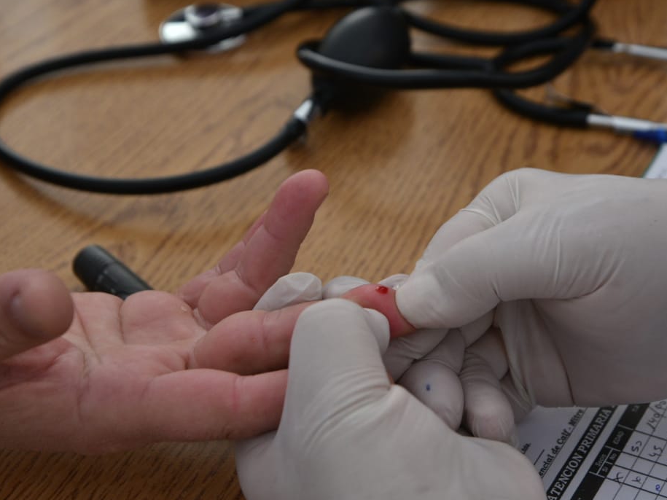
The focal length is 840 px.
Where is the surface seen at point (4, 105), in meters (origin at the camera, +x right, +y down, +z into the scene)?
(-0.28, -0.12, 0.74)

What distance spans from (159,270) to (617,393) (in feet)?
1.03

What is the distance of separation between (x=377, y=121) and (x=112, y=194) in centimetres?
22

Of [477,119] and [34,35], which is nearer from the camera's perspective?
[477,119]

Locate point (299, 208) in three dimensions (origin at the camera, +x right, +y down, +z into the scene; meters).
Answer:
(-0.02, -0.02, 0.45)

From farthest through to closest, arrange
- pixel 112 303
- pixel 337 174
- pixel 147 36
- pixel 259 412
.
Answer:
pixel 147 36, pixel 337 174, pixel 112 303, pixel 259 412

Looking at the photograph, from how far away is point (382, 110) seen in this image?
712 mm

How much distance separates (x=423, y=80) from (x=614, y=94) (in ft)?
0.62

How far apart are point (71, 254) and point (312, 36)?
325 millimetres

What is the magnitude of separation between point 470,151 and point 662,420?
277 millimetres

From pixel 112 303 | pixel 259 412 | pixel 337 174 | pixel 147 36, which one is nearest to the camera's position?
pixel 259 412

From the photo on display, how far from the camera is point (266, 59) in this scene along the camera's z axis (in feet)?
2.55

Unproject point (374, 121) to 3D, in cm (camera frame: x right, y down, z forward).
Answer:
(3, -11, 70)

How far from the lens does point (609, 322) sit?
0.41m

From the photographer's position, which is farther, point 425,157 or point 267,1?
point 267,1

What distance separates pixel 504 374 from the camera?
456 millimetres

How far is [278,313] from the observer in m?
0.43

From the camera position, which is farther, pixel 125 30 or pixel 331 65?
pixel 125 30

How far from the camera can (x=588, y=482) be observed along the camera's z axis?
0.43 m

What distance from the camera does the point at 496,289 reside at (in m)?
0.41

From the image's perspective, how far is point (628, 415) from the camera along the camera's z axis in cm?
47

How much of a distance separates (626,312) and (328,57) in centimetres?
35

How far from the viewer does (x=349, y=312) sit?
0.40 m
